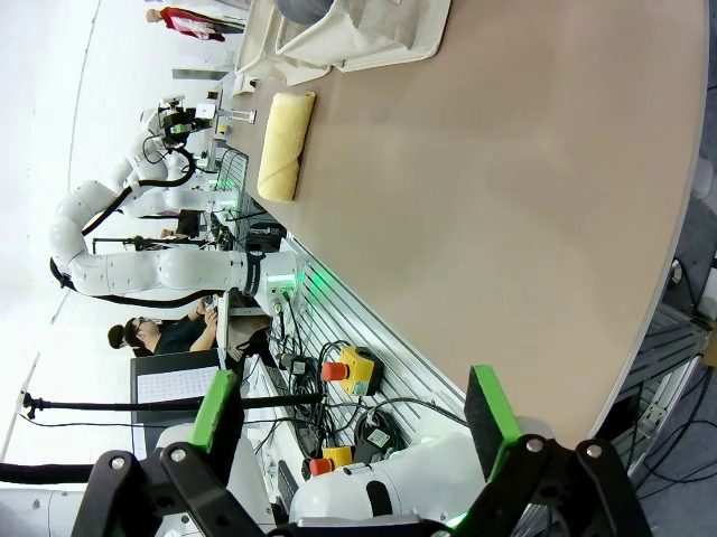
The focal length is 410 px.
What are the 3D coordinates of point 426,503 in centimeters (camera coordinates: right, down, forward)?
(8.5, 28.6, 45.0)

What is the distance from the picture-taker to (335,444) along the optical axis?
0.882 metres

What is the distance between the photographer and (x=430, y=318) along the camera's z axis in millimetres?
410

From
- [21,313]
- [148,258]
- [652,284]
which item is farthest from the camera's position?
[21,313]

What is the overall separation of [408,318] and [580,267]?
0.721 feet

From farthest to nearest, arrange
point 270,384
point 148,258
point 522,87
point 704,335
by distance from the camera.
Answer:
point 270,384 → point 148,258 → point 704,335 → point 522,87

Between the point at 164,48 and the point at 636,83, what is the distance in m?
5.896

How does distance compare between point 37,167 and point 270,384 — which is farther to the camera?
point 37,167

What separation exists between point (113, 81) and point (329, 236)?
543.7cm

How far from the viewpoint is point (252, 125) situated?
2.004m

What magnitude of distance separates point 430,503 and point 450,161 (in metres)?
0.408

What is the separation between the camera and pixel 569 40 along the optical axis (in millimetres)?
253

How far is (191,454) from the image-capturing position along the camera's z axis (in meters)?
0.091

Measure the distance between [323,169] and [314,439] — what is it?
0.661 meters

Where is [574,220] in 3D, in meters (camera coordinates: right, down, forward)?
(0.157, -0.041, 0.265)

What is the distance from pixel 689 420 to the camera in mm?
783

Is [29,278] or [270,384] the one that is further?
[29,278]

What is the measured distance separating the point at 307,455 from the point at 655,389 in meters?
0.914

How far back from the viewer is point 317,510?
0.412 m

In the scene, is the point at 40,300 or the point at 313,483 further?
the point at 40,300

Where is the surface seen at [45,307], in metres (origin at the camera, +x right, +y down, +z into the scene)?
(-4.061, 0.396, 4.122)

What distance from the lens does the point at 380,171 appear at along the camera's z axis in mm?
506

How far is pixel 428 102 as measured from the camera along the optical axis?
418 mm
